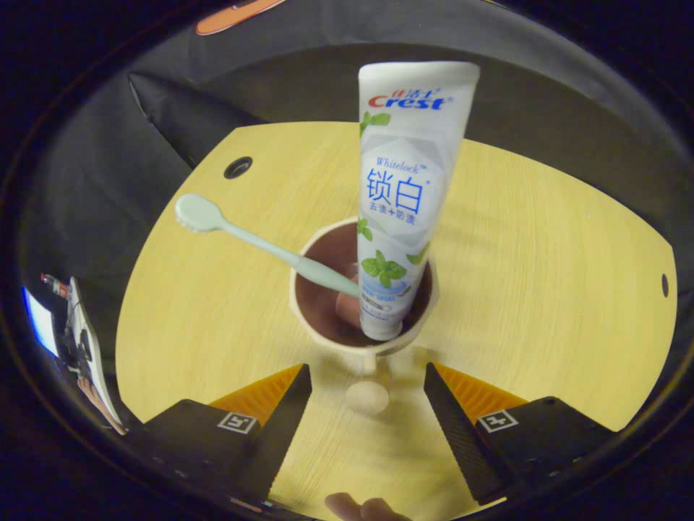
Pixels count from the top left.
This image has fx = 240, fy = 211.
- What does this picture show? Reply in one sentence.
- A fisheye view from a gripper shows a cup on a light wooden table holding a tube of Crest toothpaste and a pale green toothbrush.
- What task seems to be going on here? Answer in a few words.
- Putting toothbrushing items in a cup
- What's the z-distance of the tabletop at (552, 289) from the camera? Give it in inches.
- 7.1 inches
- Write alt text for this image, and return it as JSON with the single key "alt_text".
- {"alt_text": "Two gripper jaws in front of a cup holding a toothbrush and a toothpaste tube on a light wooden table"}
- Can you estimate how far the tabletop at (552, 289) is from the white toothpaste tube at (408, 181)? Give it in inches.
- 9.5 inches
- Hey, which is nearer the camera, the white toothpaste tube at (408, 181) or the point at (491, 124)?
- the white toothpaste tube at (408, 181)
